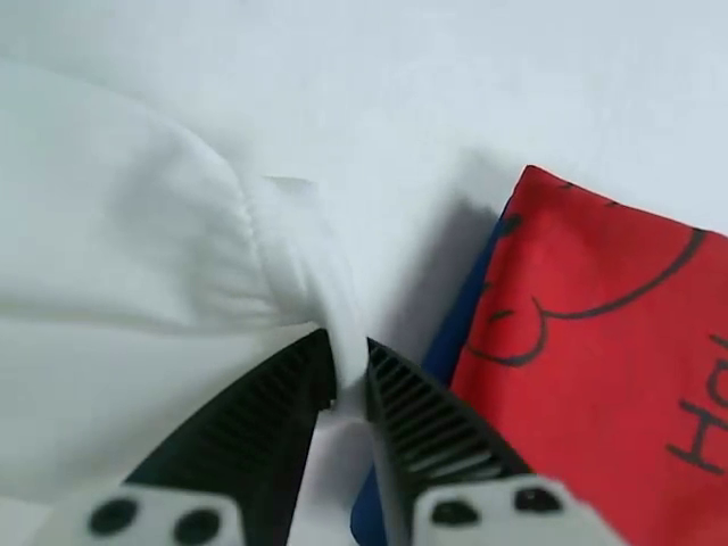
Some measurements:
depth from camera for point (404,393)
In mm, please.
105 millimetres
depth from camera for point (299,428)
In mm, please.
98 millimetres
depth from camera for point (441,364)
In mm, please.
172 millimetres
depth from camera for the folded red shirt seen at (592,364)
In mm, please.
147 millimetres
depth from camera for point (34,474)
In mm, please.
135 millimetres
